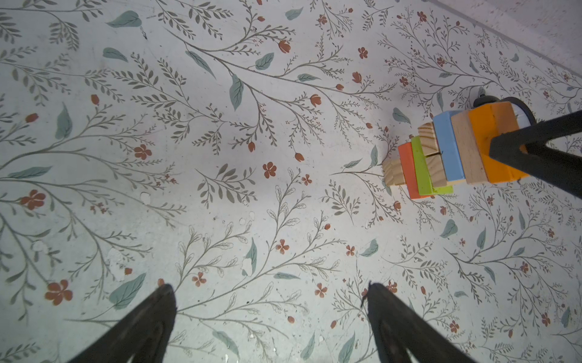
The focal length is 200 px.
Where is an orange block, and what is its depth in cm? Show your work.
Position in the image: (405, 149)
Endpoints: (401, 145), (420, 198)
Span in pixels = √((420 - 401)² + (198 - 145)²) = 56 px
Actual span ≈ 6.0 cm
Depth = focal length · actual span / span in pixels = 200 · 6.0 / 56 = 21.4 cm
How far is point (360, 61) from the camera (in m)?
0.287
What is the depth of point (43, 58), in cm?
19.1
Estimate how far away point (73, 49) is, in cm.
19.9
